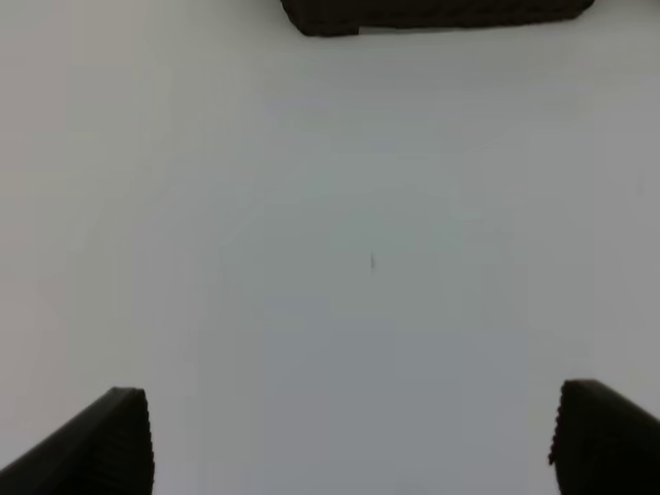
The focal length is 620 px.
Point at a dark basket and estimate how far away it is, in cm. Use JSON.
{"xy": [317, 18], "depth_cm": 44.2}
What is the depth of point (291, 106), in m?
0.47
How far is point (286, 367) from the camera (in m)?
0.38
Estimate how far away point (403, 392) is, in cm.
37.9
